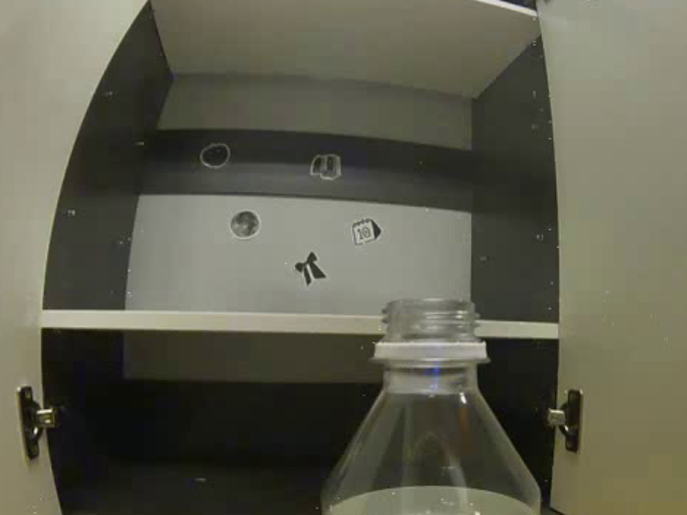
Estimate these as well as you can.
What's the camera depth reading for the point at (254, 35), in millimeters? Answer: 571 mm
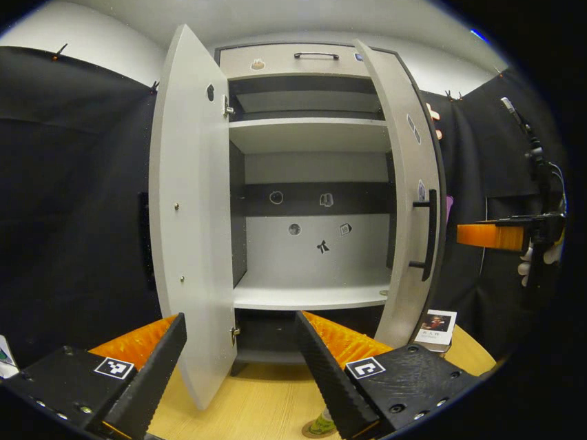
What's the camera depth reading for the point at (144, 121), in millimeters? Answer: 820 mm
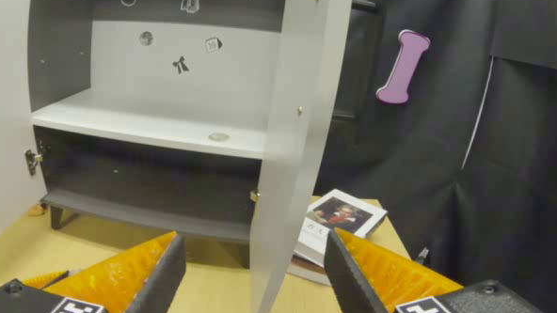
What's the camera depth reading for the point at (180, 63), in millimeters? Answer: 647 mm
